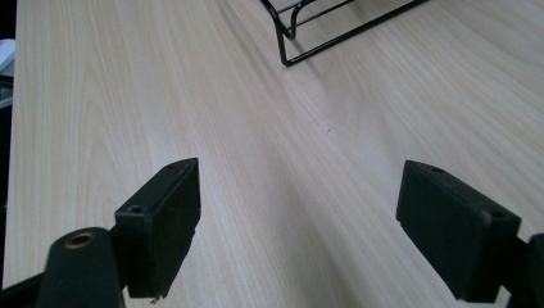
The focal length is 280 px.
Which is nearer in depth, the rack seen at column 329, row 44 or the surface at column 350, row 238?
surface at column 350, row 238
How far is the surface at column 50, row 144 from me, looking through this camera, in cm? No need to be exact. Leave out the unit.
21
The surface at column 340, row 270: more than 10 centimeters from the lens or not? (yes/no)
yes
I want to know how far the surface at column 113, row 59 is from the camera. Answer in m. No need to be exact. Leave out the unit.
0.25
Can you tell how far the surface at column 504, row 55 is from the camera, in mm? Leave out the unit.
185
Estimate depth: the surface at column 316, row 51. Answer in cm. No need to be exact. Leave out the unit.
21
